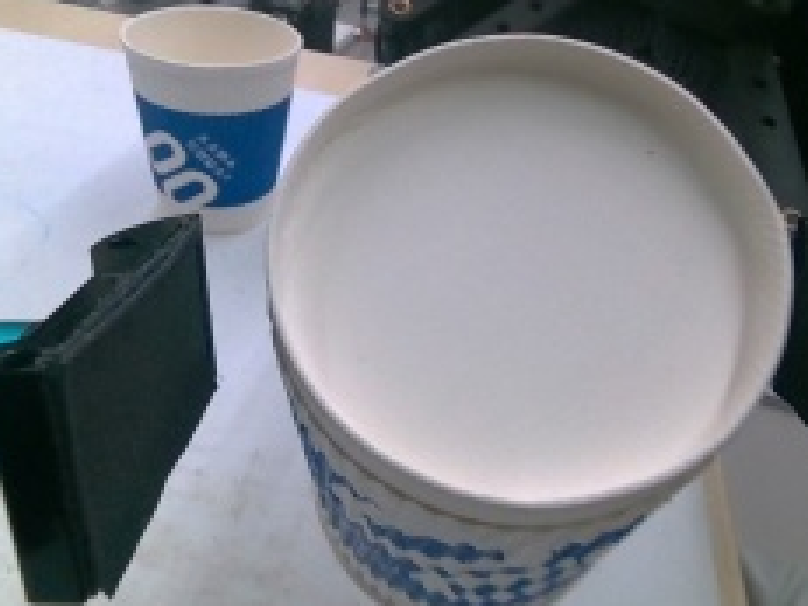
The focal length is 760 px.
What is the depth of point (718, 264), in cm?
8.4
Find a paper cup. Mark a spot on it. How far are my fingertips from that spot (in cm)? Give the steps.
Where the fingertips would meet: at (491, 301), depth ≈ 11.4 cm
Paper cup: at (533, 260), depth ≈ 8.4 cm
Forward = object depth - fingertip depth = 8.4 - 11.4 = -3.0 cm
Right of the fingertips ≈ 0.2 cm
Down from the fingertips ≈ -0.6 cm
Distance = sqrt(forward^2 + right^2 + down^2) = sqrt((-3.0)^2 + 0.2^2 + (-0.6)^2) = 3.1 cm
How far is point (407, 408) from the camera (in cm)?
7.7
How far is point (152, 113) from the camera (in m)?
0.338
